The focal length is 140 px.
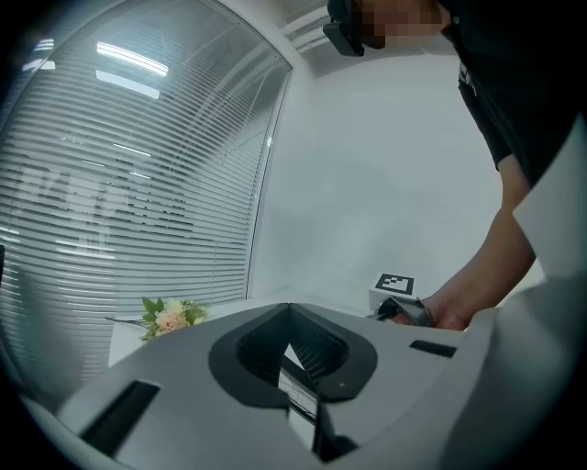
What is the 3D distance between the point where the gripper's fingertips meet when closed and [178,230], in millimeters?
495

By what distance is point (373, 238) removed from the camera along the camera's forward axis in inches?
24.56

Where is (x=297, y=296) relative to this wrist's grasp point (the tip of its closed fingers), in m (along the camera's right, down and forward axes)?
(0.013, 0.281, 0.605)

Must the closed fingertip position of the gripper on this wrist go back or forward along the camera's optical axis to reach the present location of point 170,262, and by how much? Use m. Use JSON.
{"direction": "forward", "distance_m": 0.262}

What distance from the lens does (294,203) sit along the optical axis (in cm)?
83.7

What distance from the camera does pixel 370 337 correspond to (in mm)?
53

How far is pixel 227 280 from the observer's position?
1.798 ft

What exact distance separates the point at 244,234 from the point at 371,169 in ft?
2.386

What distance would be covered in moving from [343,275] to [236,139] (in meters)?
0.842

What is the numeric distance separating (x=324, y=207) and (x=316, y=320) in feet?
2.416

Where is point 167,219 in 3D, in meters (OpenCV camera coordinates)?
(-0.415, -0.049, 0.361)

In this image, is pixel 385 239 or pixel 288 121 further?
pixel 288 121

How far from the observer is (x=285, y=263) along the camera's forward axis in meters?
0.843

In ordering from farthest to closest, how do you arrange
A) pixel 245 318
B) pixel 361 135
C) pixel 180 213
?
pixel 361 135, pixel 180 213, pixel 245 318

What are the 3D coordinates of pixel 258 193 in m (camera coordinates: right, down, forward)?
(-0.178, -0.207, 0.665)

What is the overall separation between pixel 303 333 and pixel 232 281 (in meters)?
0.572

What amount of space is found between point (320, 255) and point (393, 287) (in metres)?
0.600

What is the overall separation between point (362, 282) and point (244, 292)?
0.582 m

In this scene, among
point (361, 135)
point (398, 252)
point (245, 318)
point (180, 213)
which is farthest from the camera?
point (361, 135)

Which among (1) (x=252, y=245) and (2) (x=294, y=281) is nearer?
(1) (x=252, y=245)

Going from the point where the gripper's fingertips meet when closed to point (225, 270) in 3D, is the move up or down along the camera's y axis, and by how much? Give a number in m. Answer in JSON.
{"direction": "down", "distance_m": 0.098}

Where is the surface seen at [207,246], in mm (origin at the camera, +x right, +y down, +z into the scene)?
(-330, 46, 481)

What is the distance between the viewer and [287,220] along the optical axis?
82.4 centimetres

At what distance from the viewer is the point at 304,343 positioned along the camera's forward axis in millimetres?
82

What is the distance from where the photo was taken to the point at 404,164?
1.806 feet

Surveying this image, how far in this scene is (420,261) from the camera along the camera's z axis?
0.502 m

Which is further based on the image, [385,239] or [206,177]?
[385,239]
